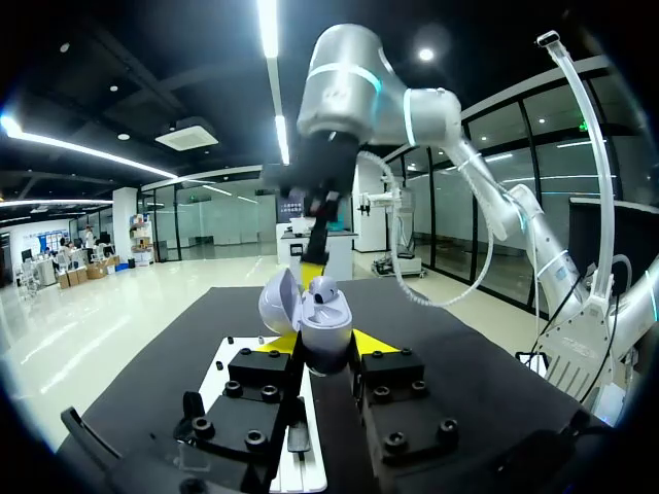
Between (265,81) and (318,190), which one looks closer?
(318,190)

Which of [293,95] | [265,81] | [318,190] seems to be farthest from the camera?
[293,95]

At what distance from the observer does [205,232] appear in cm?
471.7

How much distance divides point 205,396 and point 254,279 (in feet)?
9.929

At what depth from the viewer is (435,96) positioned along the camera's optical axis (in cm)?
25.2

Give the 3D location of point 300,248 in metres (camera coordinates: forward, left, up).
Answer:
(2.472, 0.376, 0.026)

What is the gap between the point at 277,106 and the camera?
2367 millimetres

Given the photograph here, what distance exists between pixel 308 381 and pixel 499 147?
10.923 ft

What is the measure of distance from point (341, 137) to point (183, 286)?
3437 mm

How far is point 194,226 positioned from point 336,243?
4.181 metres

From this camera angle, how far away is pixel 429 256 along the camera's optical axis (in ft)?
11.545

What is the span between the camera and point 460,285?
8.198 ft

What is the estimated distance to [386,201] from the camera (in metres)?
2.603

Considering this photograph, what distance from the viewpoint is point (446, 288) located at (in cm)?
247.6

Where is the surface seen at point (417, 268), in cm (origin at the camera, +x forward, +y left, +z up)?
(292.5, -120.4, -24.7)

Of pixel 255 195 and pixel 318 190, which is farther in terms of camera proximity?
pixel 255 195

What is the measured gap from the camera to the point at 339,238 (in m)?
2.531

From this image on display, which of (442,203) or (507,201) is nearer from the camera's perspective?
(507,201)

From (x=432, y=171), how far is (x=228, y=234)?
461.0 cm

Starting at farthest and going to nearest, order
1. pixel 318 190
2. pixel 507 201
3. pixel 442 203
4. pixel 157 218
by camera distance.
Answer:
pixel 157 218
pixel 442 203
pixel 507 201
pixel 318 190

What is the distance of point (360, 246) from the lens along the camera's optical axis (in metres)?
4.520

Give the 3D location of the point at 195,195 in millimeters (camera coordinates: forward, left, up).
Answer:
(4632, 3536, 1432)

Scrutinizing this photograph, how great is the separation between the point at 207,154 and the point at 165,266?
276.3 cm
